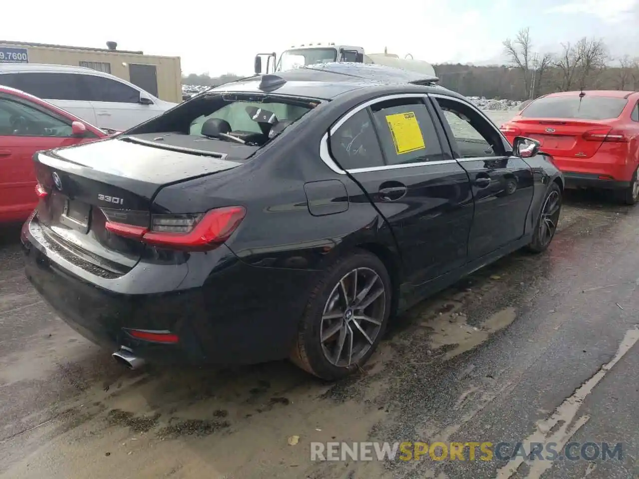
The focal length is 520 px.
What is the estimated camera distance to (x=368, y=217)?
9.37ft

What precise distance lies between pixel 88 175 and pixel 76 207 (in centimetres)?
23

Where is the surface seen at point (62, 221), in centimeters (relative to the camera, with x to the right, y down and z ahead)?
(-138, -10, 281)

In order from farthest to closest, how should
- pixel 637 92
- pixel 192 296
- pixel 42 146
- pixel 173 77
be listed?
pixel 173 77 > pixel 637 92 > pixel 42 146 > pixel 192 296

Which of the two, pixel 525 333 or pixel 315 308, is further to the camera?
pixel 525 333

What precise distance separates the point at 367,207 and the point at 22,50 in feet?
44.4

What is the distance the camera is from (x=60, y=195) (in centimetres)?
280

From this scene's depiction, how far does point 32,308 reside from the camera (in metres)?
3.82

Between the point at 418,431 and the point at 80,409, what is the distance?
173 centimetres

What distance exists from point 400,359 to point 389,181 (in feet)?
3.67

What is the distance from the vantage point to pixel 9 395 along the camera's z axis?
2795 mm

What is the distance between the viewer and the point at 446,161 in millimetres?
3525

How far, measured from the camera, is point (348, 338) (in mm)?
2975

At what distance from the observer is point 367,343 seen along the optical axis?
3.14 meters

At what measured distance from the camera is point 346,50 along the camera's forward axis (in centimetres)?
1312

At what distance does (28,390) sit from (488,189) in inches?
128

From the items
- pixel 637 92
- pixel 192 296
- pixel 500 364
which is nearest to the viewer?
pixel 192 296

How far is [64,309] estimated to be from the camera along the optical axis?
2635mm

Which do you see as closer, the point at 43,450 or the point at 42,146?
the point at 43,450

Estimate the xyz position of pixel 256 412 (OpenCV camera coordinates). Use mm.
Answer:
(-328, 900, 2715)

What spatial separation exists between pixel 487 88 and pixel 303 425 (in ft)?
129

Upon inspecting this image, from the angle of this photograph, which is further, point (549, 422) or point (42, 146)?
point (42, 146)

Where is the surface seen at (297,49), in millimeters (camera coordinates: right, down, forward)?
(-568, -4972, 13664)
